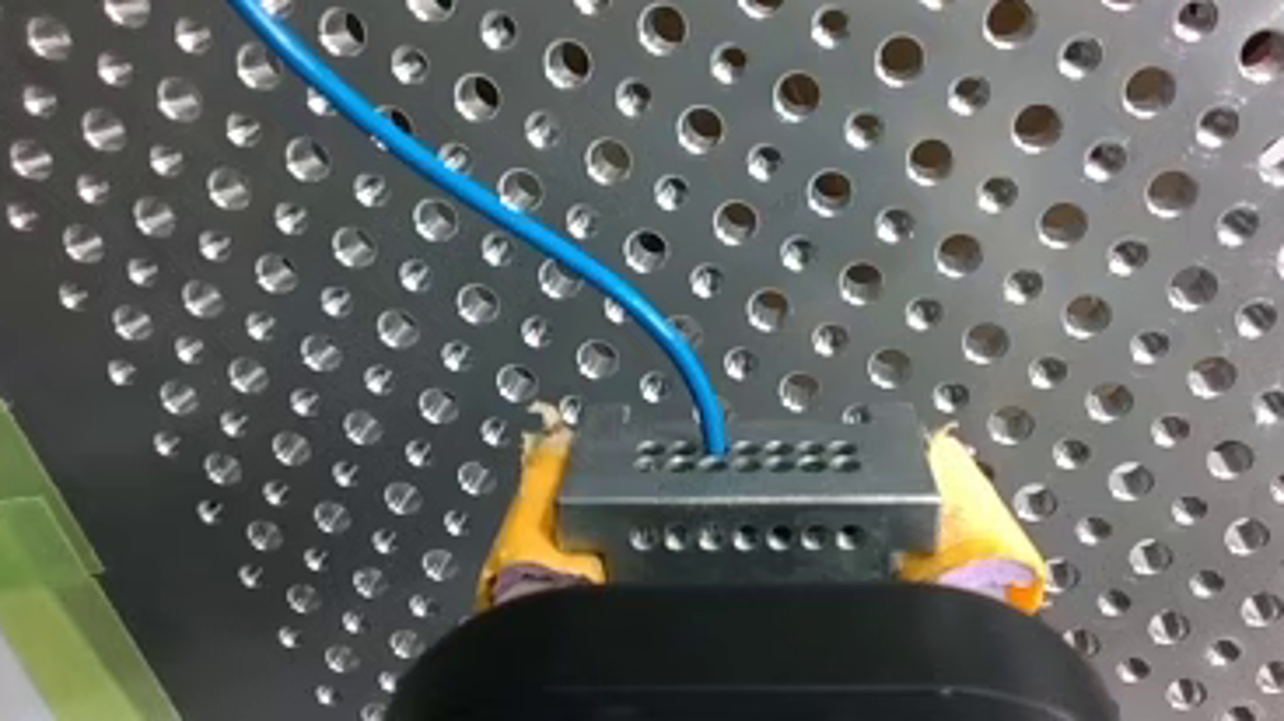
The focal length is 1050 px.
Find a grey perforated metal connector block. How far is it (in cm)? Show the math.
Pixel: (799, 509)
Edges: (561, 495), (935, 495)
Size in the image = 935 - 561 = 374 px
Actual size ≈ 3.9 cm
Distance = focal length × actual size / size in the image = 1050 × 3.9 / 374 = 10.9 cm
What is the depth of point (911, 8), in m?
0.191
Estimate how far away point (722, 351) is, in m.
0.225
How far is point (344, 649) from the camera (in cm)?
27.9
